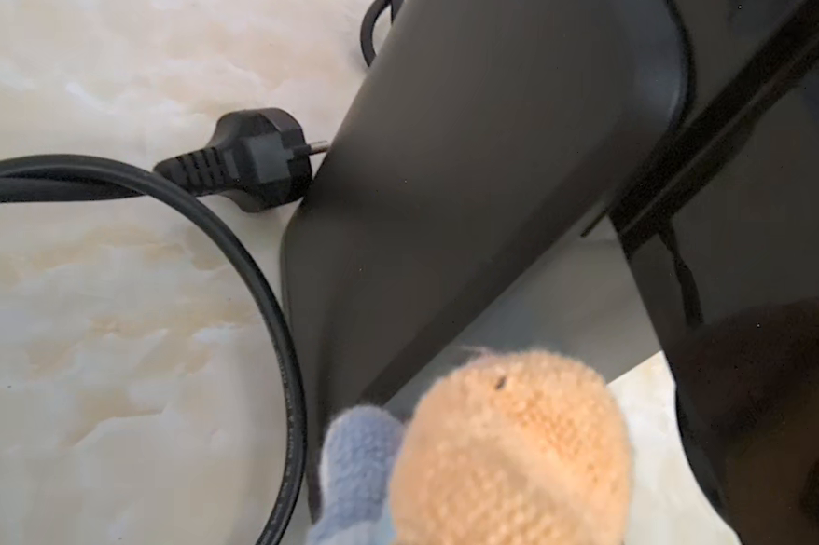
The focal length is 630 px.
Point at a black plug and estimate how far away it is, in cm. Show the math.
Pixel: (250, 164)
Edges: (223, 195), (263, 109)
Size in the image = √((263 − 223)² + (195 − 109)²) = 95 px
True size ≈ 3.5 cm
Distance from the camera = focal length × true size / size in the image = 630 × 3.5 / 95 = 23.2 cm
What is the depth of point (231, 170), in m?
0.23
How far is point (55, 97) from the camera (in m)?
0.24
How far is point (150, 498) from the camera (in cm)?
19.9
